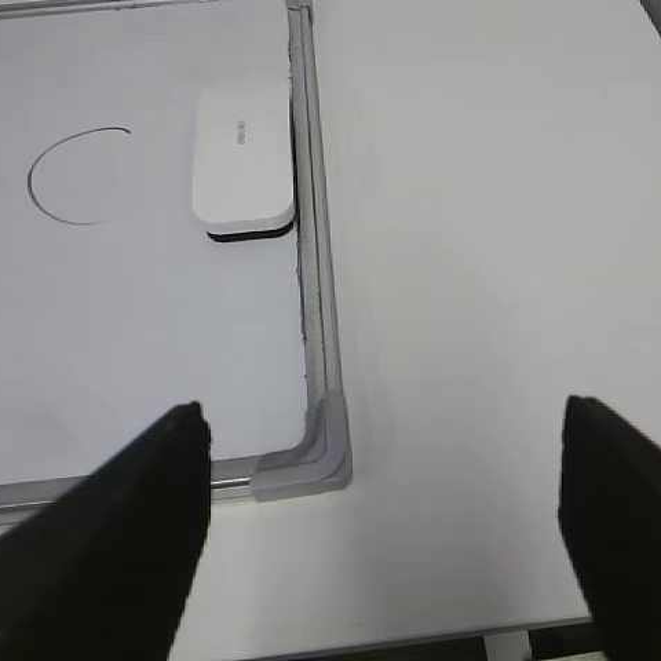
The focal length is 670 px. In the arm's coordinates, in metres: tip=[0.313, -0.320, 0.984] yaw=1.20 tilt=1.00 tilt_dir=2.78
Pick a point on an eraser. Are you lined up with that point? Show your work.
Eraser: pixel (243, 154)
Going straight down, the gripper lands at: (381, 622)
Offset right in the image: about -0.083 m
Offset up in the image: about 0.266 m
Image right, in the arm's axes = (cos(yaw), sin(yaw)) = (cos(1.20), sin(1.20)) = (0.362, 0.932)
Image up, in the arm's axes = (-sin(yaw), cos(yaw)) = (-0.932, 0.362)
Move = offset right * image right + offset up * image up = -0.083 * (0.362, 0.932) + 0.266 * (-0.932, 0.362) = (-0.278, 0.019) m
New position = tip + move = (0.313, -0.320) + (-0.278, 0.019) = (0.035, -0.301) m
Distance to move = sqrt((-0.278)^2 + 0.019^2) = 0.279 m
Lined up (within 0.02 m)? 0.279 >= 0.02, so no
